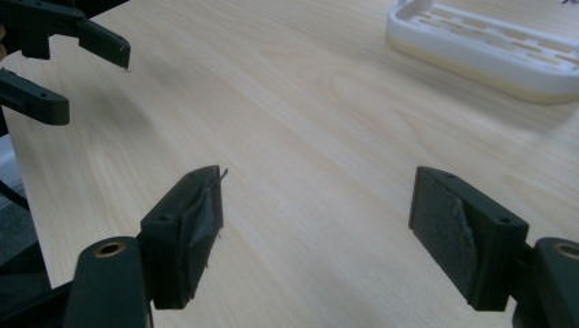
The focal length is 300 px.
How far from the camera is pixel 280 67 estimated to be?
0.29m

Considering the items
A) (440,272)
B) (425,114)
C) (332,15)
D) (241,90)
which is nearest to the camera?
(440,272)

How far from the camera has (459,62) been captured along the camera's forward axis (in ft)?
0.78

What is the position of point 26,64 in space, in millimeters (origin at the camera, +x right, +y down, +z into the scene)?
(-319, -122, 360)

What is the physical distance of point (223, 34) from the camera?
34.0 centimetres

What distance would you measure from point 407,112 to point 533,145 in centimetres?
8.2

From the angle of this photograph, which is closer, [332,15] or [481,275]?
[481,275]

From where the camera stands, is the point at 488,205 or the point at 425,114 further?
the point at 425,114

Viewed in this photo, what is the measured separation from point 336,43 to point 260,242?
21.6 centimetres

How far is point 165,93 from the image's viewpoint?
0.29 m

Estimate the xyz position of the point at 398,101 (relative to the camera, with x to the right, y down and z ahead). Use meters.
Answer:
(0.088, -0.051, 0.236)

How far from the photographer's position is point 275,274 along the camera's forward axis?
171 mm

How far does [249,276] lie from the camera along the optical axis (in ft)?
0.57

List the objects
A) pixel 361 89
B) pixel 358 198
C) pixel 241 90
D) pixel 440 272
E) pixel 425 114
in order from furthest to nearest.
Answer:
pixel 241 90, pixel 361 89, pixel 425 114, pixel 358 198, pixel 440 272

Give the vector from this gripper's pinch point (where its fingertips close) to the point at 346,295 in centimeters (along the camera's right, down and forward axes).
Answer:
(2.2, 6.2, 4.6)

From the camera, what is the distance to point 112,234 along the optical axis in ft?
0.67

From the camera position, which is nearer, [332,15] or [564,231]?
[564,231]

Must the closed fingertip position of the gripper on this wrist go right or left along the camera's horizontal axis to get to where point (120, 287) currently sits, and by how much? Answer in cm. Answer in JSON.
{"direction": "left", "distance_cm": 4.0}

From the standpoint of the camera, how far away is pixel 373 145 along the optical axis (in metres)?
0.21

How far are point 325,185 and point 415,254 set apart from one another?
69mm

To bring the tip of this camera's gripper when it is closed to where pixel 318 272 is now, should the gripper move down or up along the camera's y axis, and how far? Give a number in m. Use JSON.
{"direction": "down", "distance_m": 0.053}

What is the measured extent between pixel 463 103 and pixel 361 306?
170 millimetres

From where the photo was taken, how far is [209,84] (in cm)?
28.9

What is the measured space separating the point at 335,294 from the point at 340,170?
82mm

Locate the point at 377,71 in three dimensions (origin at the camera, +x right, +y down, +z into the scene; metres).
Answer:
(0.079, -0.083, 0.262)

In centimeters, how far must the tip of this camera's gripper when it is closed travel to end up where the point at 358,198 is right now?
8.8

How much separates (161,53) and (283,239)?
269 millimetres
